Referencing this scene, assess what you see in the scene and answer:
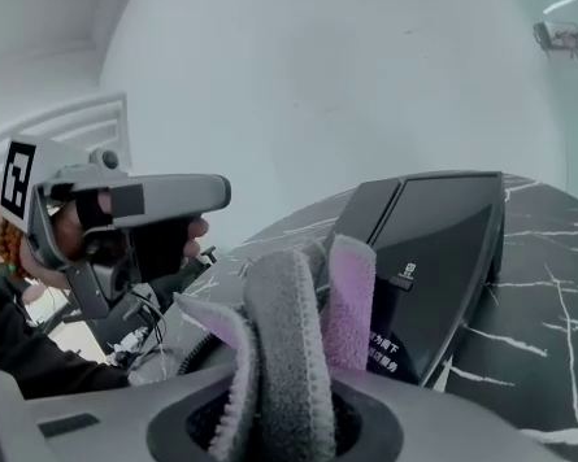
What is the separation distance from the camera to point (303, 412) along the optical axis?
5.4 cm

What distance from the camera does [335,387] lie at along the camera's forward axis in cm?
6.4

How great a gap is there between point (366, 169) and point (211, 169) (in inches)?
33.73

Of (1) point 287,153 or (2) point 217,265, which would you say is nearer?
(2) point 217,265

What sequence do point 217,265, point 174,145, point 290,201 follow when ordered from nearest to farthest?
point 217,265 < point 290,201 < point 174,145

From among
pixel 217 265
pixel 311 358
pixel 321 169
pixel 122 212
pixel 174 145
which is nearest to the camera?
pixel 311 358

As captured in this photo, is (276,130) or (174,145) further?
(174,145)

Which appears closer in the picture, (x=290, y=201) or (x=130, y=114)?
(x=290, y=201)

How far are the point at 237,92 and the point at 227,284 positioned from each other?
2.911ft

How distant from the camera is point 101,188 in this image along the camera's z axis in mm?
95

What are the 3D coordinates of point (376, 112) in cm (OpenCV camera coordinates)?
(29.9, -41.7, 62.2)

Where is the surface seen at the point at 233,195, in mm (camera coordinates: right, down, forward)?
(-318, -211, 1111)

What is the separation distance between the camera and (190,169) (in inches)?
47.46

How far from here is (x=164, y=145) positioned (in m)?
1.23

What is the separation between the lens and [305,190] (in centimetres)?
88.4

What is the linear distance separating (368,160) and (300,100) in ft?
1.14

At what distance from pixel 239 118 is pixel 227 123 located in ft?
0.27

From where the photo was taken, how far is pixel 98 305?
107 mm

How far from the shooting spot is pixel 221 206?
0.428 ft

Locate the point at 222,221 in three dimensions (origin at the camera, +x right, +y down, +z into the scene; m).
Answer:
(-0.433, -0.071, 1.254)

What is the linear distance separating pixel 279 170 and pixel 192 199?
0.83 m

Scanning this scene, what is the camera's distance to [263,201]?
40.46 inches

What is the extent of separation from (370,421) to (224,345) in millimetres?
210
